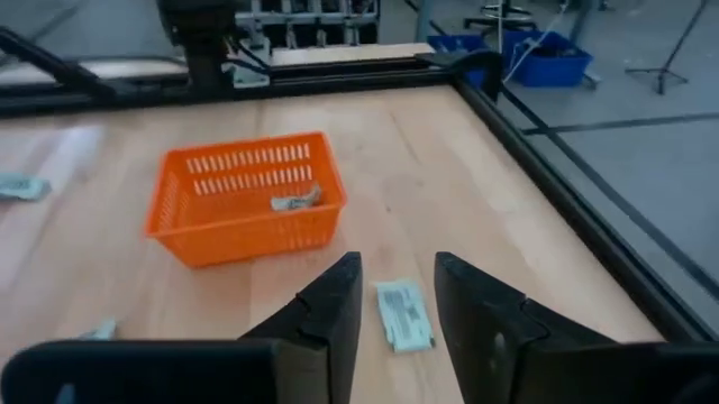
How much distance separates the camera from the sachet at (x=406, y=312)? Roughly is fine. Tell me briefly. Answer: Its depth is about 28 cm.
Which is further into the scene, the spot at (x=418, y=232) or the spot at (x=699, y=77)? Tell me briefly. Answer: The spot at (x=699, y=77) lies farther out.
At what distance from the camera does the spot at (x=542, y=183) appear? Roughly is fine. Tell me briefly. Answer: Somewhere near 39 cm.
